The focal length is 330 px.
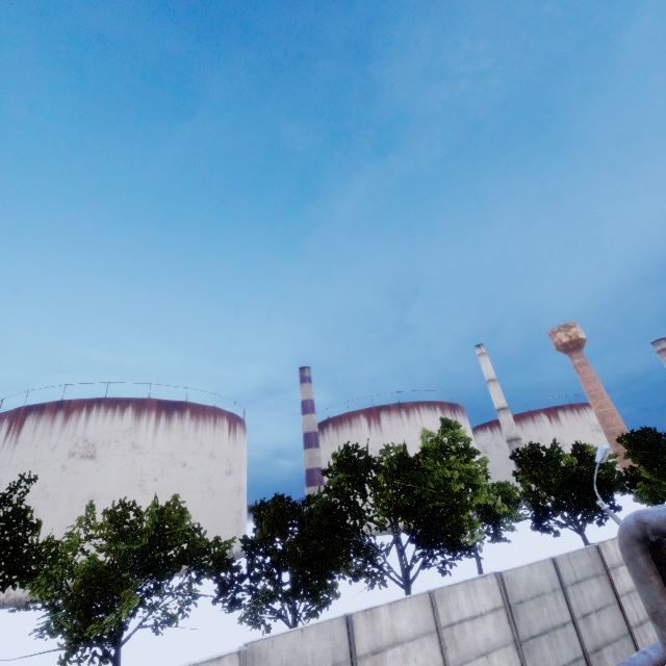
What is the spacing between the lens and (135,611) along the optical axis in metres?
11.2

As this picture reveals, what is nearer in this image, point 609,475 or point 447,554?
point 447,554

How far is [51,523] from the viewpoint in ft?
174

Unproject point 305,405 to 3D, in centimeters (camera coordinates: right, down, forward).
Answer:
(-639, 1676, 7719)

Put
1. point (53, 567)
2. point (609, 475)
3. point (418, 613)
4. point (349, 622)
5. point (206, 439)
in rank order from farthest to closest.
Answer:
1. point (206, 439)
2. point (609, 475)
3. point (53, 567)
4. point (418, 613)
5. point (349, 622)

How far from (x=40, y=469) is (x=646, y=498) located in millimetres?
79970

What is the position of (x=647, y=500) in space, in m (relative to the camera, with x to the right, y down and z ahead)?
(22.91, 12.16, 24.23)

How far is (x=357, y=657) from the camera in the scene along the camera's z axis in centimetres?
880

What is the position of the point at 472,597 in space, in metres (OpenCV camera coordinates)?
(4.55, 8.61, 10.82)

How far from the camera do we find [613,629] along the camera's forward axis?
1238 cm

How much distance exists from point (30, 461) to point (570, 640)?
3007 inches

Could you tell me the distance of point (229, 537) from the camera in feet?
227

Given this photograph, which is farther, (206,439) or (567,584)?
(206,439)

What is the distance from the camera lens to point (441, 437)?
20.8 meters

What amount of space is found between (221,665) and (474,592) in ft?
26.2

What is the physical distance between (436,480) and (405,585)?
475 cm

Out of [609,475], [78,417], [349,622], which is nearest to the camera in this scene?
[349,622]

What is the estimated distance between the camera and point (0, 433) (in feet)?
201

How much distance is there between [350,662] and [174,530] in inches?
317

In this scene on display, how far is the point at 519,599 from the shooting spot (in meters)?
11.3

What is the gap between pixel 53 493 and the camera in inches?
2164

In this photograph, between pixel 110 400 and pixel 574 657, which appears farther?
pixel 110 400

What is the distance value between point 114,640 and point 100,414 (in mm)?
62790
